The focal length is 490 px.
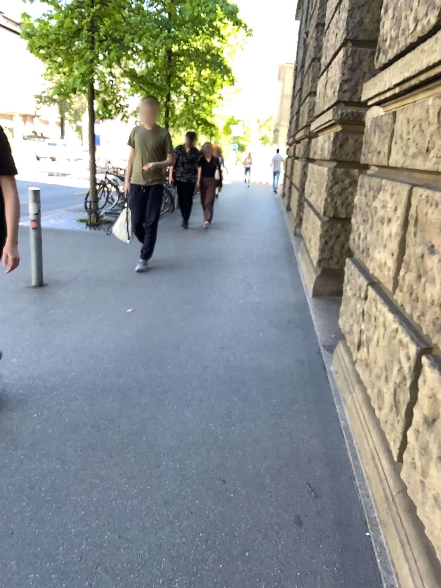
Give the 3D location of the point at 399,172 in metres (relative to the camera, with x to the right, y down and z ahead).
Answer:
(0.75, -0.50, 2.08)

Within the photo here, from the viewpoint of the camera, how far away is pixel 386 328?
206cm

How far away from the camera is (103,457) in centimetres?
222

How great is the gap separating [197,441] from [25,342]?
1690 mm

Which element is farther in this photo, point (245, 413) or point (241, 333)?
point (241, 333)

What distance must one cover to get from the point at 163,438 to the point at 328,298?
285 centimetres

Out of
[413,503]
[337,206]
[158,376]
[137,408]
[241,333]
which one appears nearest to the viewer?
[413,503]

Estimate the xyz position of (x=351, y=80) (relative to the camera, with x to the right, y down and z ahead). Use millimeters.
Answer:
(1127, -1837, 4285)

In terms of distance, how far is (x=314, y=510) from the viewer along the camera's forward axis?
197 cm

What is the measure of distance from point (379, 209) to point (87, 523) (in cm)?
183

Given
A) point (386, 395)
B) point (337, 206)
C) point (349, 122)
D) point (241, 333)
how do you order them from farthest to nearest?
point (337, 206), point (349, 122), point (241, 333), point (386, 395)

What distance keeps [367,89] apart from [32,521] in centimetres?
250

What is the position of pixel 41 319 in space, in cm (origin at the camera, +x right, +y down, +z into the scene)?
(-143, 22, 394)

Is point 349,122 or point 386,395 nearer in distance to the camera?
point 386,395

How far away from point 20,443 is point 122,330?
60.8 inches

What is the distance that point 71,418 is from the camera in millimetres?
2523

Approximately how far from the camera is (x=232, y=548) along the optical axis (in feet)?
5.73

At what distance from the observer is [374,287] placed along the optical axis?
233 centimetres

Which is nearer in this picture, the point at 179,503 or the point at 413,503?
the point at 413,503

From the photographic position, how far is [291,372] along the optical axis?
10.5 feet

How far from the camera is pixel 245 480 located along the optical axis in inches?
83.7

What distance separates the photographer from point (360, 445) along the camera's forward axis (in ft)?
7.53

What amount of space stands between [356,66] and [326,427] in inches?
122
